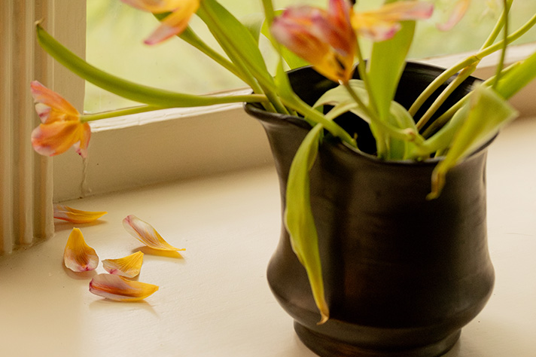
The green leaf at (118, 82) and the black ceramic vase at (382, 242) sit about 18.7 cm from each other.
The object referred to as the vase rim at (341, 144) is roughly 15.4 cm long.
